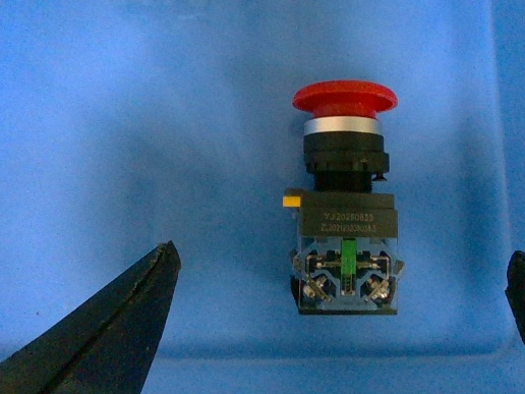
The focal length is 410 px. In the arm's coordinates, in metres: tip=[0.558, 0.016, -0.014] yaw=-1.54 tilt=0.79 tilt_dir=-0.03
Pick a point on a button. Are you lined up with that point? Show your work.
Button: pixel (344, 206)
Spot straight below the gripper: (321, 252)
Offset right in the picture ≈ 0.006 m
Offset up in the picture ≈ 0.015 m
Picture right, in the arm's axes = (cos(yaw), sin(yaw)) = (cos(-1.54), sin(-1.54)) = (0.031, -1.000)
Picture up, in the arm's axes = (-sin(yaw), cos(yaw)) = (1.000, 0.031)
Move = offset right * picture right + offset up * picture up = 0.006 * (0.031, -1.000) + 0.015 * (1.000, 0.031) = (0.015, -0.006) m
New position = tip + move = (0.558, 0.016) + (0.015, -0.006) = (0.573, 0.010) m
Distance to move = sqrt(0.015^2 + (-0.006)^2) = 0.016 m
Lined up (within 0.02 m)? 0.016 < 0.02, so yes
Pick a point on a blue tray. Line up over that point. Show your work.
Blue tray: pixel (98, 165)
Spot straight below the gripper: (321, 252)
Offset right in the picture ≈ -0.085 m
Offset up in the picture ≈ 0.034 m
Picture right, in the arm's axes = (cos(yaw), sin(yaw)) = (cos(-1.54), sin(-1.54)) = (0.031, -1.000)
Picture up, in the arm's axes = (-sin(yaw), cos(yaw)) = (1.000, 0.031)
Move = offset right * picture right + offset up * picture up = -0.085 * (0.031, -1.000) + 0.034 * (1.000, 0.031) = (0.031, 0.086) m
New position = tip + move = (0.558, 0.016) + (0.031, 0.086) = (0.589, 0.102) m
Distance to move = sqrt(0.031^2 + 0.086^2) = 0.091 m
Lined up before the move (within 0.02 m)? 0.091 >= 0.02, so no
